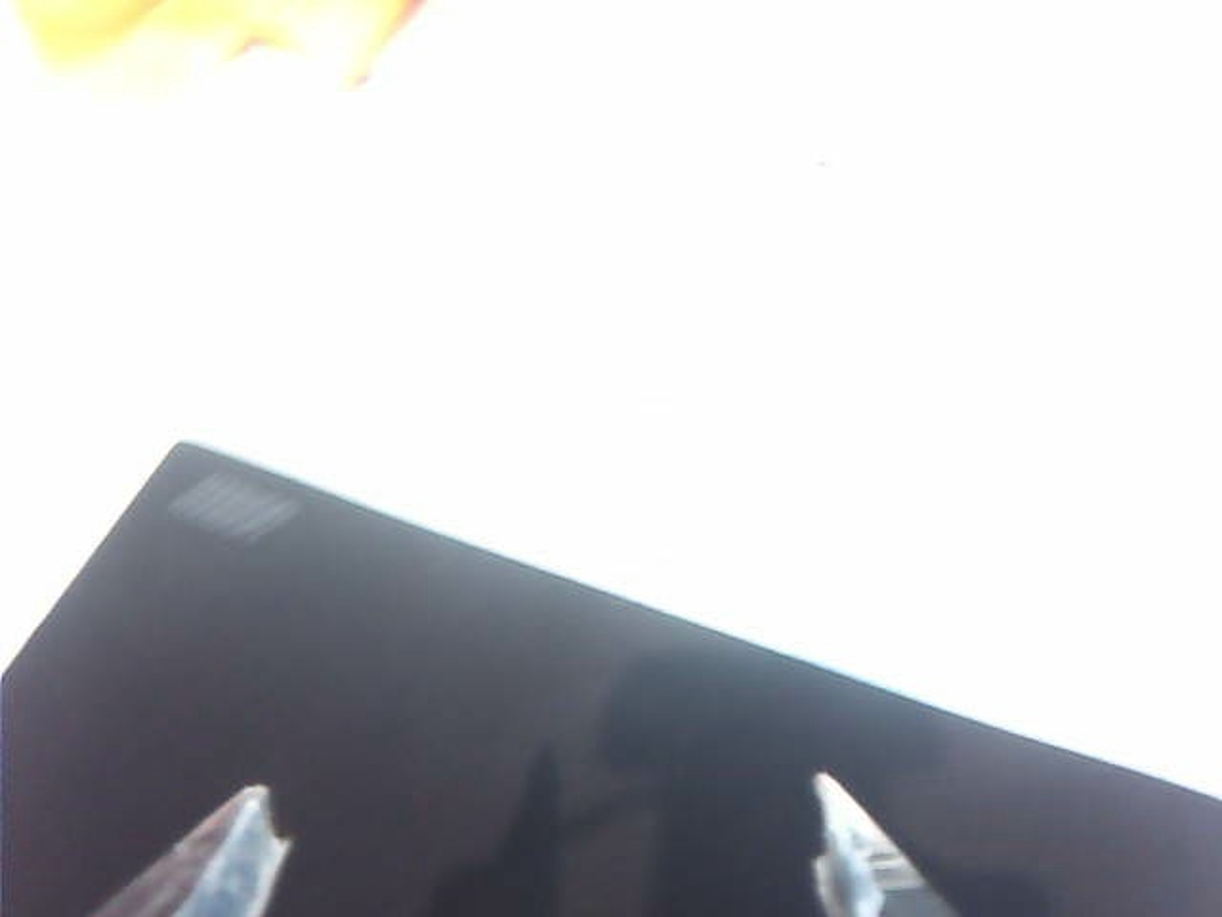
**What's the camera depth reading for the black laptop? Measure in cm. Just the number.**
24.6

